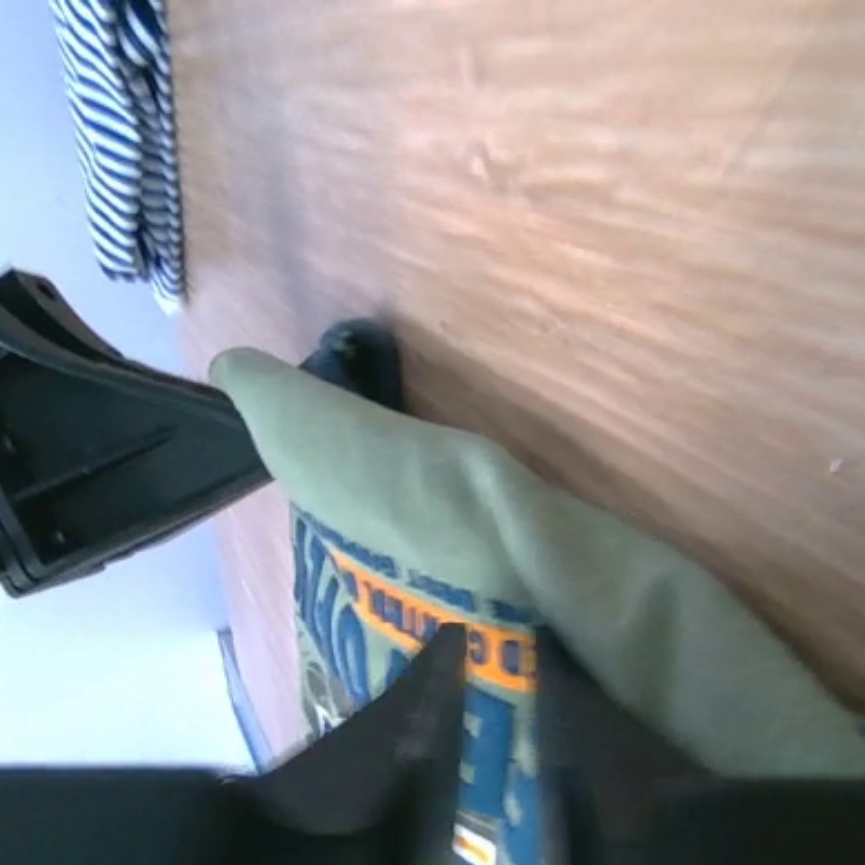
Operator: How far must the fingertips go to be at the cloth at (116, 56)? Tell me briefly.
Robot: The straight-line distance between the gripper tips and the cloth at (116, 56) is 0.38 metres.
